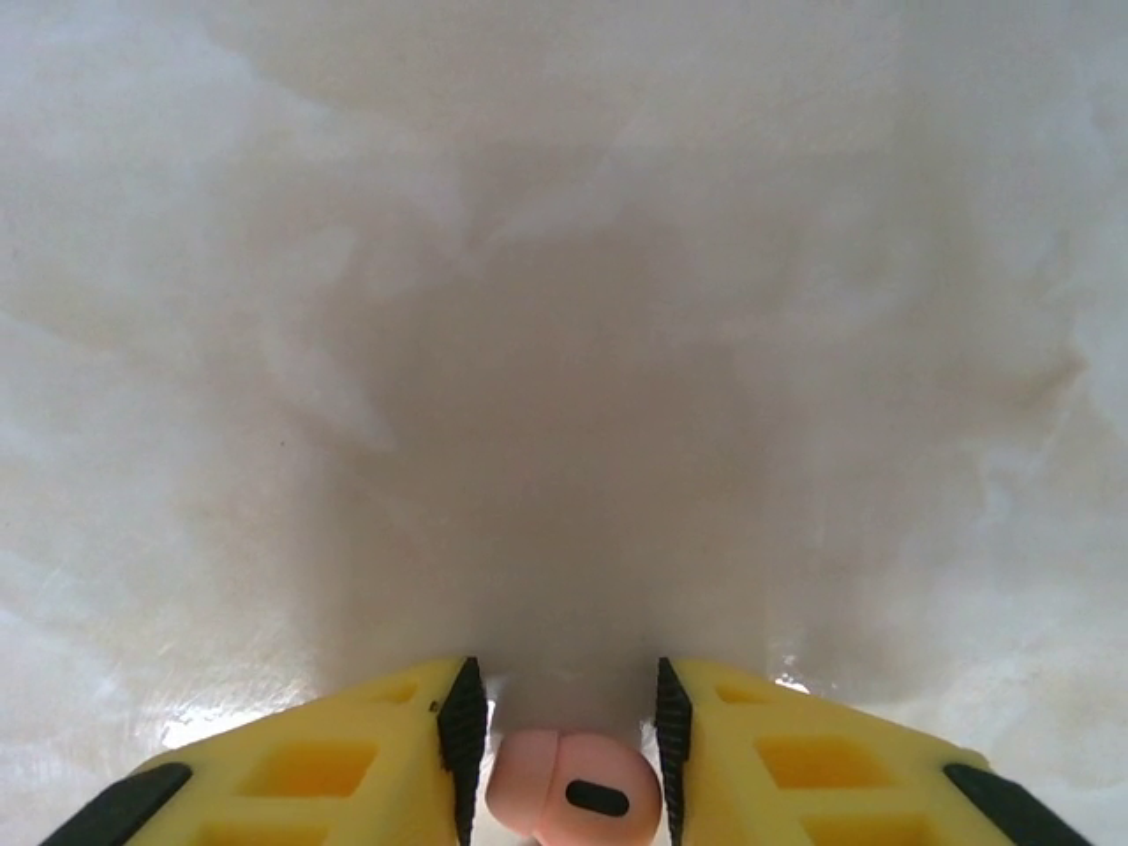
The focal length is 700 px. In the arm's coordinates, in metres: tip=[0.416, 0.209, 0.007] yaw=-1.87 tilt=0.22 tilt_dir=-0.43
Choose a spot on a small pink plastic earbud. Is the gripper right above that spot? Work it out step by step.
Small pink plastic earbud: pixel (573, 802)
Spot straight below the gripper: (569, 692)
Gap right in the image ≈ 0.000 m
Gap up in the image ≈ -0.009 m
Image right, in the arm's axes = (cos(yaw), sin(yaw)) = (cos(-1.87), sin(-1.87)) = (-0.295, -0.956)
Image up, in the arm's axes = (-sin(yaw), cos(yaw)) = (0.956, -0.295)
Move = gap right * image right + gap up * image up = 0.000 * (-0.295, -0.956) + (-0.009) * (0.956, -0.295) = (-0.009, 0.003) m
Target = tip + move = (0.416, 0.209) + (-0.009, 0.003) = (0.407, 0.212) m
Length of the move = sqrt((-0.009)^2 + 0.003^2) = 0.009 m
Lined up (within 0.02 m)? 0.009 < 0.02, so yes
